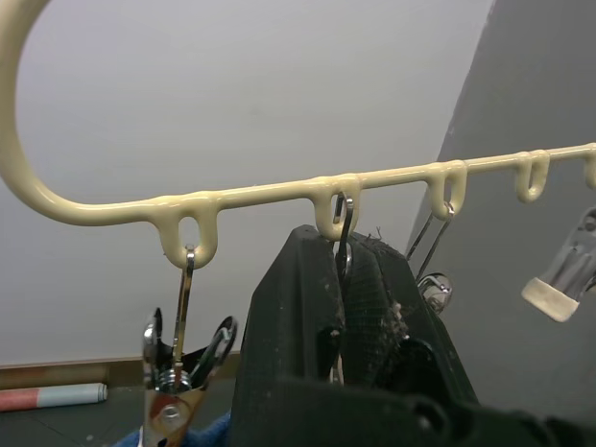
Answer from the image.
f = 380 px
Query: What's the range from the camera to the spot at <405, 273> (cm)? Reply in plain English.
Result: From the lens, the spot at <405, 273> is about 7.8 cm away.
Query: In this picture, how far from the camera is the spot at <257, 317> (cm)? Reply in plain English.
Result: Measured from the camera, the spot at <257, 317> is 7.1 cm away.
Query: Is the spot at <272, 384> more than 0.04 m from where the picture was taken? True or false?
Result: True.
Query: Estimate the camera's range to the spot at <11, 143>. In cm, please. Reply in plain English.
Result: Relative to the camera, the spot at <11, 143> sits at a depth of 8.1 cm.
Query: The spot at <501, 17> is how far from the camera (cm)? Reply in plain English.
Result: In camera coordinates, the spot at <501, 17> has a depth of 74.3 cm.
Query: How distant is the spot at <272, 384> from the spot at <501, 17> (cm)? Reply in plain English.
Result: The distance of the spot at <501, 17> from the spot at <272, 384> is about 90.8 cm.
